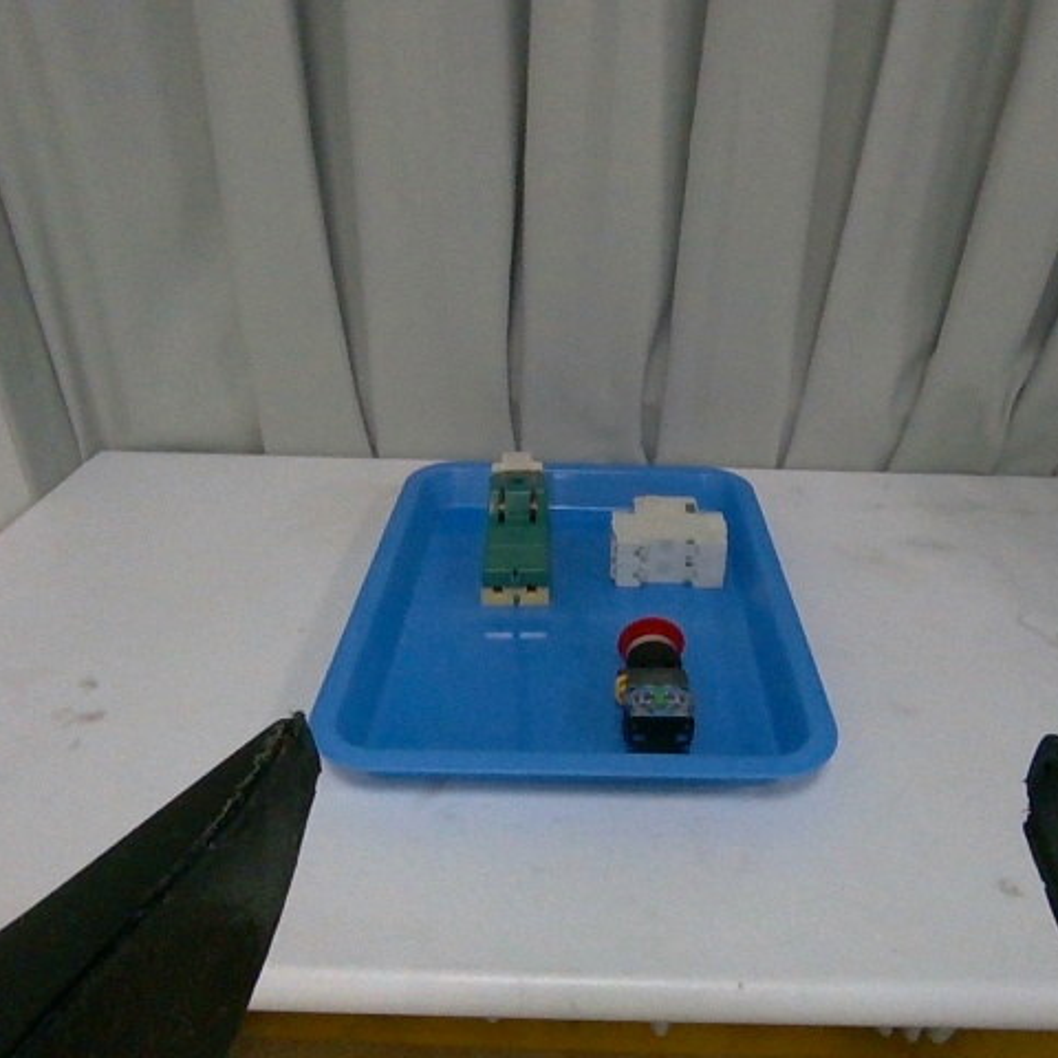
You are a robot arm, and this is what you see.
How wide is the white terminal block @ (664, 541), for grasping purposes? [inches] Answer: 3.0 in
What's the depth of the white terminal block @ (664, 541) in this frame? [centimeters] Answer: 58.0 cm
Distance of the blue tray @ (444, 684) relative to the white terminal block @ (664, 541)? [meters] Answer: 0.173 m
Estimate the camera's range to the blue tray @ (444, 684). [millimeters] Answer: 507 mm
